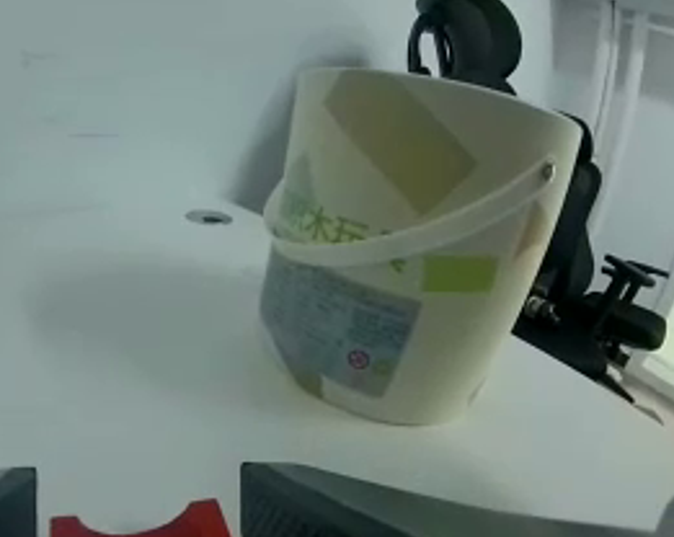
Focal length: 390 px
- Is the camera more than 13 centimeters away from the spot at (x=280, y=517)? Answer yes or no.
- no
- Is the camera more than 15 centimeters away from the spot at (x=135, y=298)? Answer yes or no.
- yes
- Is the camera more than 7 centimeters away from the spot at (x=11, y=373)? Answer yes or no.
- yes
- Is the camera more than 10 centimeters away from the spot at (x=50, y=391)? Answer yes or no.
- yes
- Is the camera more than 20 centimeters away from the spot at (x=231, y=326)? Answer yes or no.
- yes
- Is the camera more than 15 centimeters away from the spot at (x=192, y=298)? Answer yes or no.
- yes
